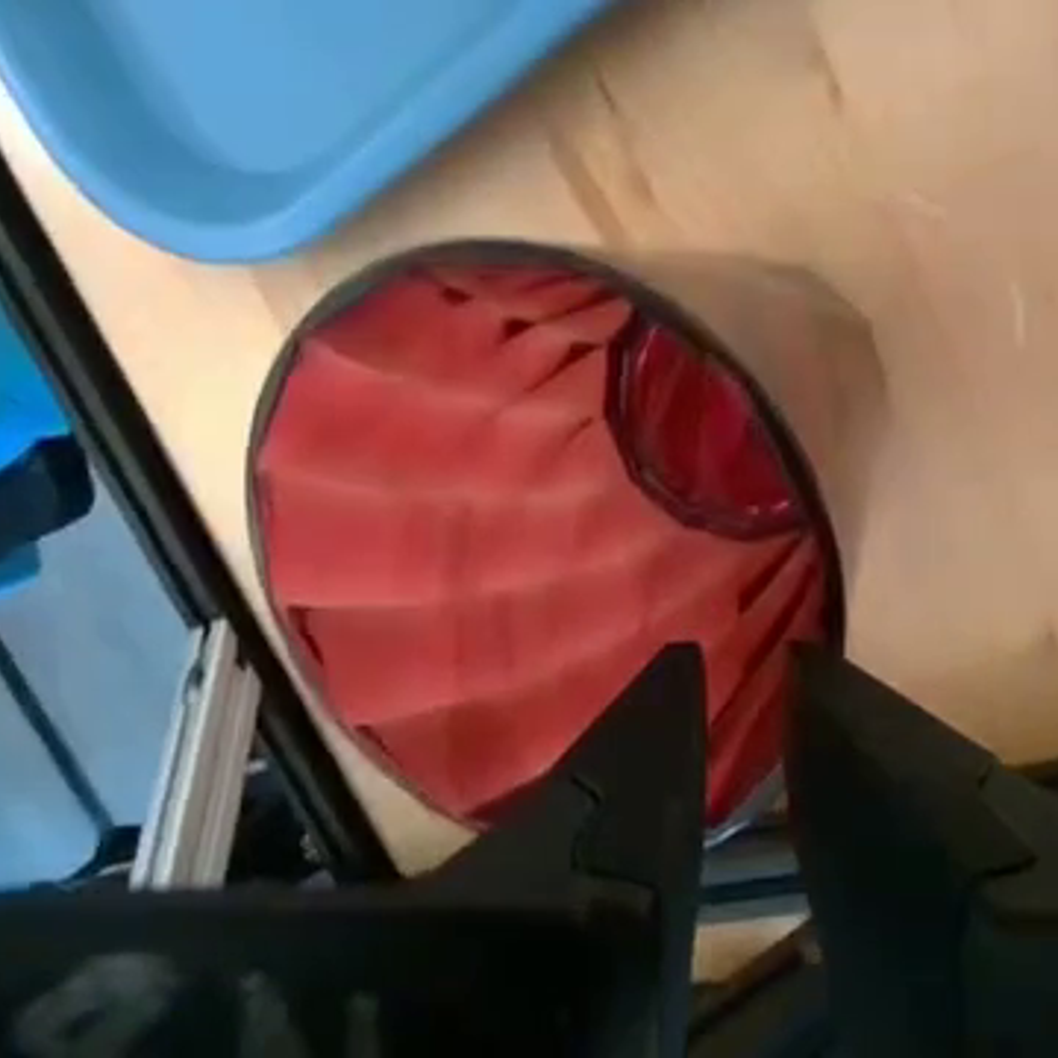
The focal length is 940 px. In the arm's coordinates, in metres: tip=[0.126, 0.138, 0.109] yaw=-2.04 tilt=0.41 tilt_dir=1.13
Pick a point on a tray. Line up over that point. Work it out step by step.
Tray: at (230, 116)
Spot straight below the gripper: (921, 447)
Offset right in the picture ≈ -0.177 m
Offset up in the picture ≈ 0.069 m
Picture right, in the arm's axes = (cos(yaw), sin(yaw)) = (cos(-2.04), sin(-2.04)) = (-0.452, -0.892)
Picture up, in the arm's axes = (-sin(yaw), cos(yaw)) = (0.892, -0.452)
Move = offset right * picture right + offset up * picture up = -0.177 * (-0.452, -0.892) + 0.069 * (0.892, -0.452) = (0.142, 0.127) m
Goal = tip + move = (0.126, 0.138) + (0.142, 0.127) = (0.268, 0.265) m
Length of the move = sqrt(0.142^2 + 0.127^2) = 0.191 m
Lined up before moving (within 0.02 m)? 0.191 >= 0.02, so no
